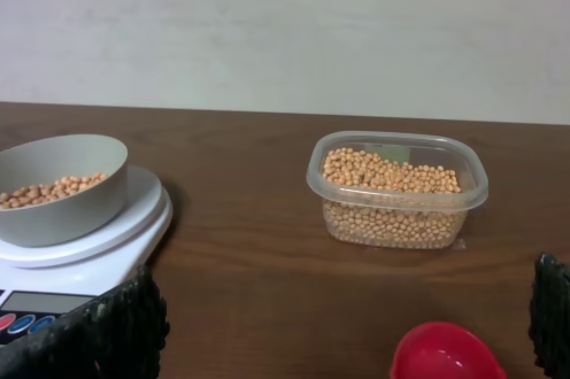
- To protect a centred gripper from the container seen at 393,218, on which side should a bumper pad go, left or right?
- Right
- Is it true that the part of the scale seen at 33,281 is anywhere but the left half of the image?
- No
